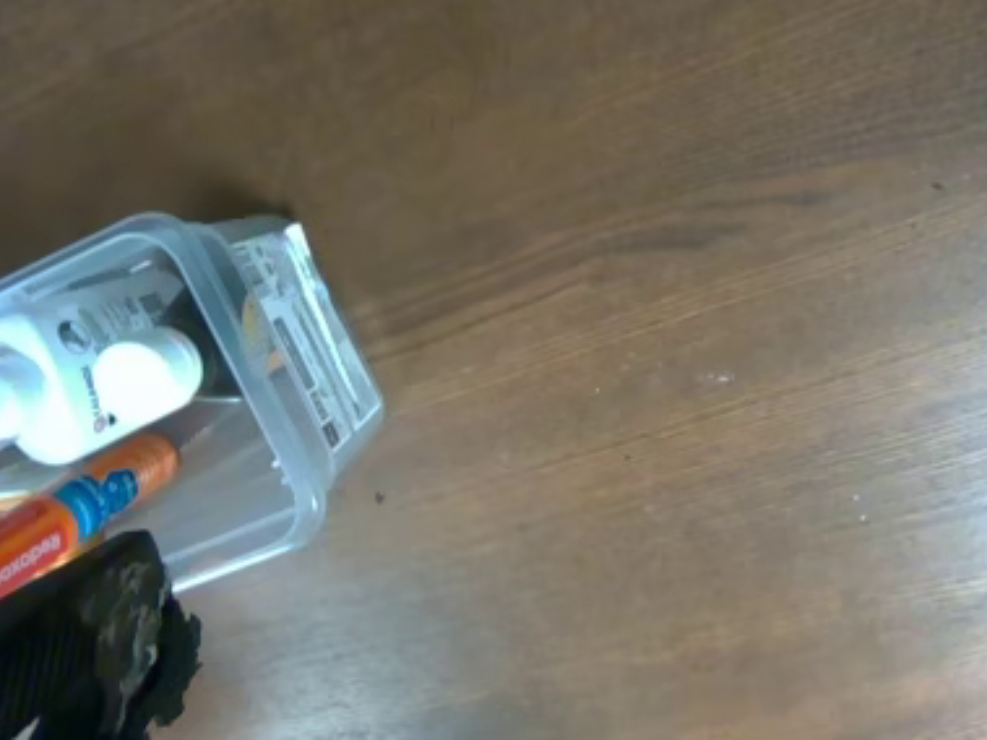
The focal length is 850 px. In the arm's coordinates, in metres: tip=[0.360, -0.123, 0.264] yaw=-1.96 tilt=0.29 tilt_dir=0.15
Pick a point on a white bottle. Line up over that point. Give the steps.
White bottle: pixel (24, 399)
Going straight down, the gripper lands at: (672, 236)
Offset right in the picture ≈ -0.225 m
Offset up in the picture ≈ -0.049 m
Picture right, in the arm's axes = (cos(yaw), sin(yaw)) = (cos(-1.96), sin(-1.96)) = (-0.379, -0.925)
Picture up, in the arm's axes = (-sin(yaw), cos(yaw)) = (0.925, -0.379)
Move = offset right × picture right + offset up × picture up = -0.225 × (-0.379, -0.925) + (-0.049) × (0.925, -0.379) = (0.040, 0.227) m
New position = tip + move = (0.360, -0.123) + (0.040, 0.227) = (0.400, 0.104) m
Distance to move = √(0.040² + 0.227²) = 0.230 m
Lined up to begin with (within 0.02 m)? 0.230 ≥ 0.02, so no
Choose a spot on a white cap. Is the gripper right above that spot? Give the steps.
White cap: pixel (147, 371)
Going straight down, the gripper lands at: (672, 236)
Offset right in the picture ≈ -0.171 m
Offset up in the picture ≈ -0.034 m
Picture right, in the arm's axes = (cos(yaw), sin(yaw)) = (cos(-1.96), sin(-1.96)) = (-0.379, -0.925)
Picture up, in the arm's axes = (-sin(yaw), cos(yaw)) = (0.925, -0.379)
Move = offset right × picture right + offset up × picture up = -0.171 × (-0.379, -0.925) + (-0.034) × (0.925, -0.379) = (0.033, 0.171) m
New position = tip + move = (0.360, -0.123) + (0.033, 0.171) = (0.393, 0.048) m
Distance to move = √(0.033² + 0.171²) = 0.174 m
Lined up (within 0.02 m)? 0.174 ≥ 0.02, so no
